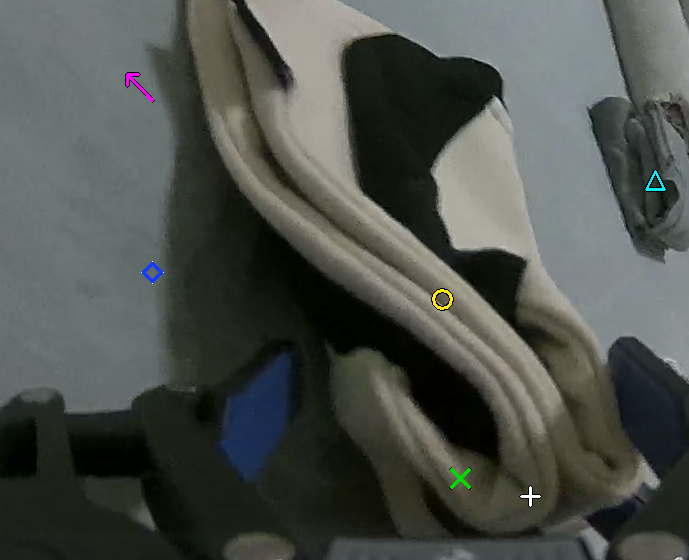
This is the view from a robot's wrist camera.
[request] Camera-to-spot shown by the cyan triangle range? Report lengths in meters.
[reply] 0.663 m
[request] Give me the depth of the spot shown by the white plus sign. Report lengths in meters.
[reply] 0.150 m
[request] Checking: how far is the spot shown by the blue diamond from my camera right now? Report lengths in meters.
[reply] 0.174 m
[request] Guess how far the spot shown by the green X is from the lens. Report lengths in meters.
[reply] 0.155 m
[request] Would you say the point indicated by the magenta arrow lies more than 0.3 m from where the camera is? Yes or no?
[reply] No
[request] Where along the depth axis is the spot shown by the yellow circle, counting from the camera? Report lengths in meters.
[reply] 0.154 m
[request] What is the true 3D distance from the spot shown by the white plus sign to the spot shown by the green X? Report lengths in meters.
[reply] 0.018 m
